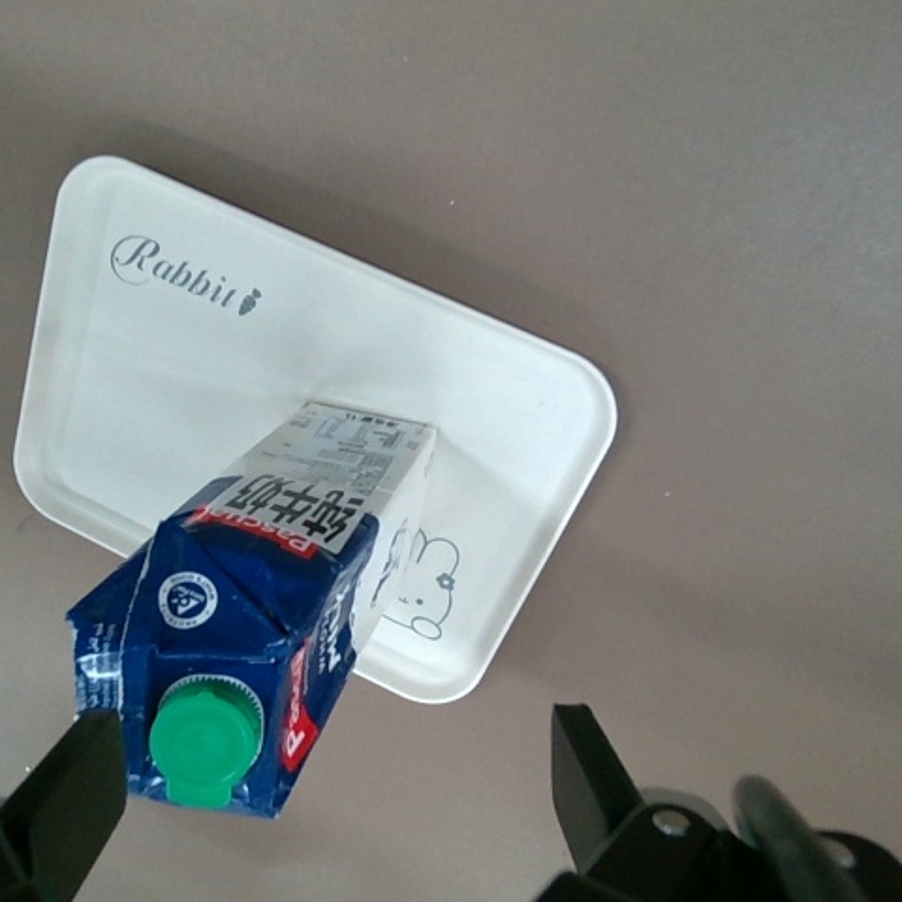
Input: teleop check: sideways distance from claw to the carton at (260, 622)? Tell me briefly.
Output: About 25 millimeters to the left.
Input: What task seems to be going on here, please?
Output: Possibly picking up or placing a milk carton on a tray.
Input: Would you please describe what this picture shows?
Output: A blue and white milk carton with a green cap stands on a white tray decorated with a rabbit drawing, on a plain brownish-grey surface, with black gripper fingers at the bottom edge.
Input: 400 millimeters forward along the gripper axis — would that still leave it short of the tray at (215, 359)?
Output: no
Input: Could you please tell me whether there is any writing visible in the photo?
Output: Yes, there is.
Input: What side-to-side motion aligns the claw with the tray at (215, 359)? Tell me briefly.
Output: 79 millimeters to the left, more or less.
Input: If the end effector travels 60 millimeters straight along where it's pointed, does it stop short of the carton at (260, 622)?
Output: no
